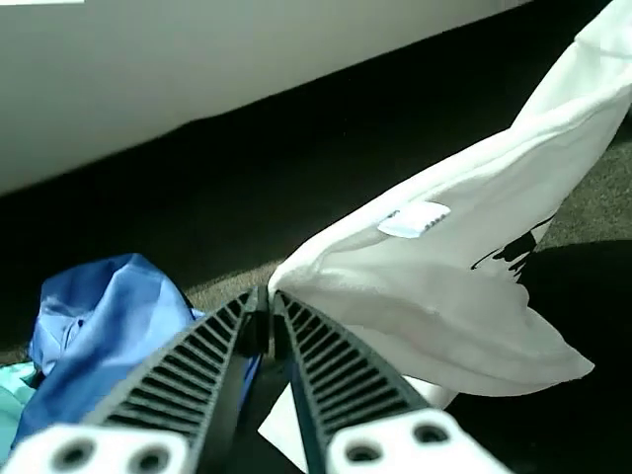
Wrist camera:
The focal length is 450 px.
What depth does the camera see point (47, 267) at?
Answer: About 51.9 cm.
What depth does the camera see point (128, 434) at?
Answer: About 7.3 cm.
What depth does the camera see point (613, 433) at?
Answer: About 30.7 cm.
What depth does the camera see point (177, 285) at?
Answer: About 45.9 cm.
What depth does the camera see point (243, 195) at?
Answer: About 49.7 cm.
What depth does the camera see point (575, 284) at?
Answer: About 36.3 cm.
